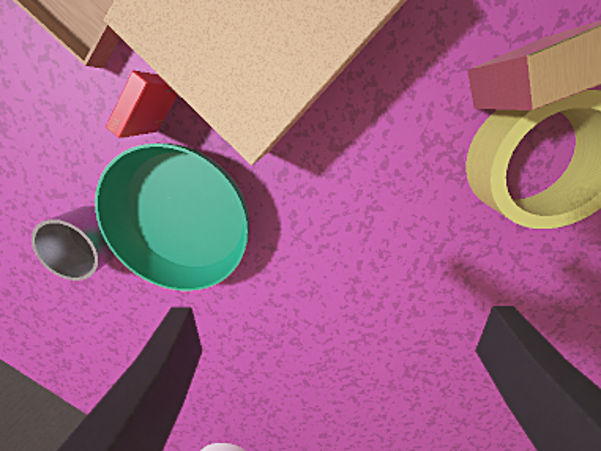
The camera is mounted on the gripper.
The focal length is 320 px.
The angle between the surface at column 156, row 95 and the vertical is 0 degrees.
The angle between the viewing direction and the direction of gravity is 20 degrees.
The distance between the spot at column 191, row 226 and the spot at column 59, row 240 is 5 in.
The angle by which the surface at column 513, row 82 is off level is 90 degrees.
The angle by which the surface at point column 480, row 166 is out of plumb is 0 degrees.
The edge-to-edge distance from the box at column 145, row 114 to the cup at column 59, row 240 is 4 in.
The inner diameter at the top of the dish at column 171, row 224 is 5 in.
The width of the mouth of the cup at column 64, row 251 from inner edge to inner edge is 2 in.
